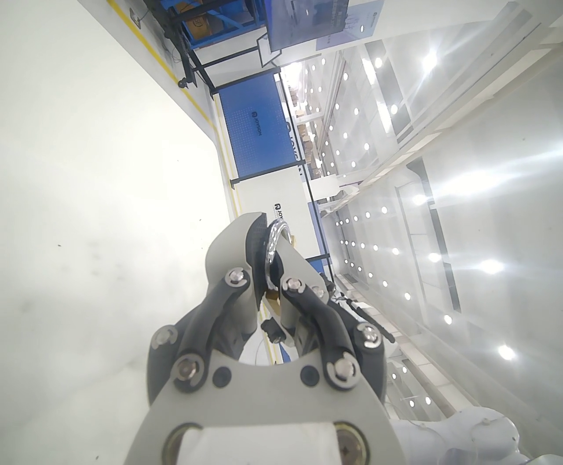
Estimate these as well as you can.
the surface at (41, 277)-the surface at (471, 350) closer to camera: The surface at (41, 277).
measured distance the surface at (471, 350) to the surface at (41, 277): 5.85 m.
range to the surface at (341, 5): 1.73 m.
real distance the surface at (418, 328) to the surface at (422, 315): 0.39 m.
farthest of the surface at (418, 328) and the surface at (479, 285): The surface at (418, 328).
